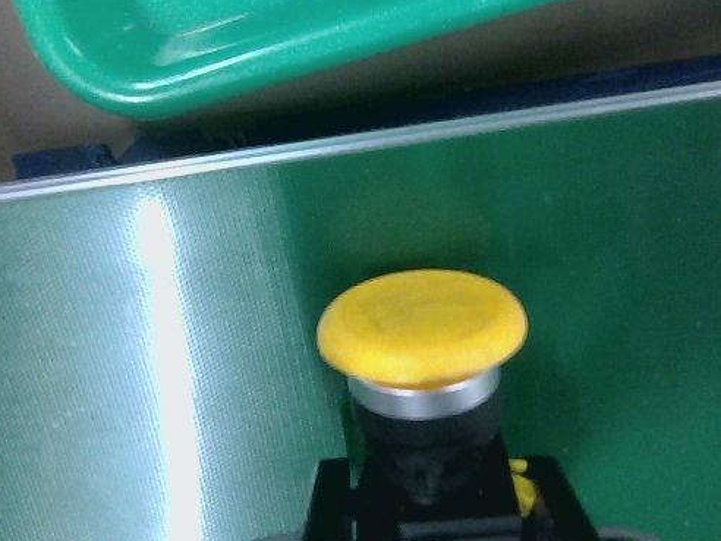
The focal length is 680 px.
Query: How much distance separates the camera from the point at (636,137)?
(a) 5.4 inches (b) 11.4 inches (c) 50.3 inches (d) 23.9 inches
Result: (a) 5.4 inches
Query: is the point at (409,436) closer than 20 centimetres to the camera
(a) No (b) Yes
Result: (b) Yes
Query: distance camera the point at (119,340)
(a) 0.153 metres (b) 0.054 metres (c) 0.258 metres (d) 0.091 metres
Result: (a) 0.153 metres
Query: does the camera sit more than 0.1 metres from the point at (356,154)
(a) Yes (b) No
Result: (a) Yes
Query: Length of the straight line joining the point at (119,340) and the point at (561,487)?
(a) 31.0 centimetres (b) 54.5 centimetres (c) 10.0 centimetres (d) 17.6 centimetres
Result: (c) 10.0 centimetres
